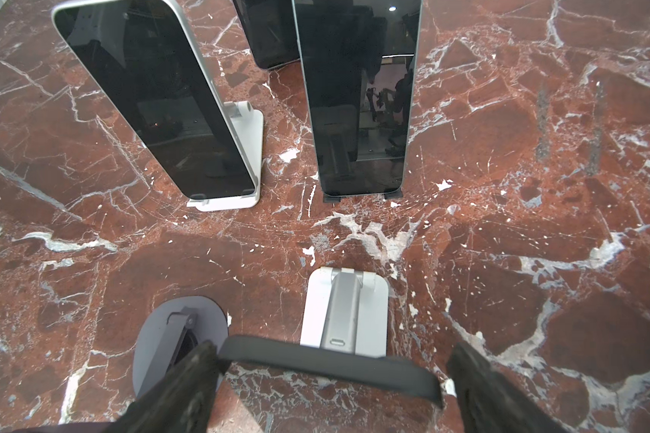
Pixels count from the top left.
Prompt: After a horizontal flip of this frame, like a selfie preview, where would the dark phone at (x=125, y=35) appear: left or right?
Response: right

Prompt: Which side, right or left, should the arm veer to deliberately nudge the dark phone?
Response: left

